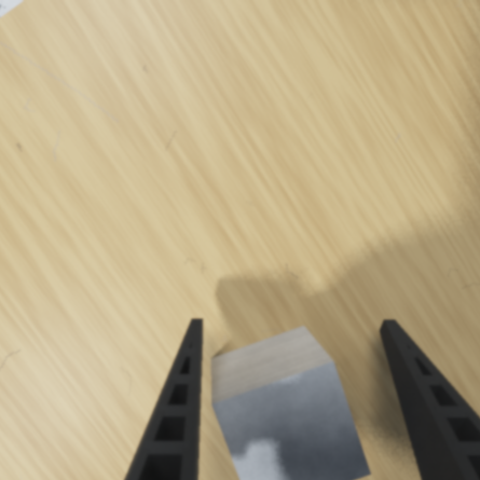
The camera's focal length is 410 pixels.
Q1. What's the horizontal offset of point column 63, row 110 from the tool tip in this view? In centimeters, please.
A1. Approximately 9cm left.

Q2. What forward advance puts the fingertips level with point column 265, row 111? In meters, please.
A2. Approximately 0.06m.

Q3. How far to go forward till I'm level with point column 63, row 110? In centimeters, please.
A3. Looks like 6cm.

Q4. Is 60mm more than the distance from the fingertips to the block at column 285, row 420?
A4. yes

